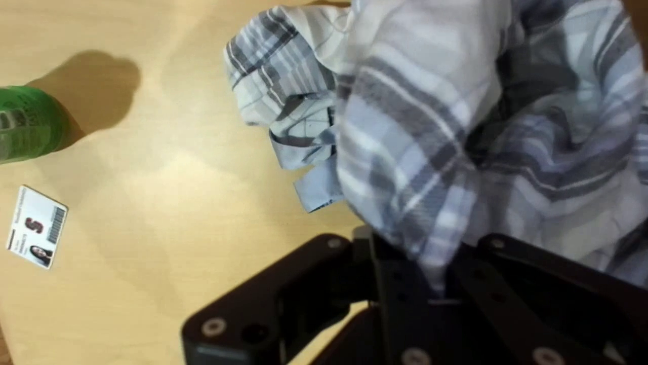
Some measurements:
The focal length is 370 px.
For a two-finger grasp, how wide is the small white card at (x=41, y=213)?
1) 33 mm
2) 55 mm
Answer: 2)
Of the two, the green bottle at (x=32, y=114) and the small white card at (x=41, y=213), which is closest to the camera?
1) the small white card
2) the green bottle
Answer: 2)
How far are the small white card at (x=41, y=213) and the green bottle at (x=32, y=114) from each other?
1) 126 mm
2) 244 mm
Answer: 1)
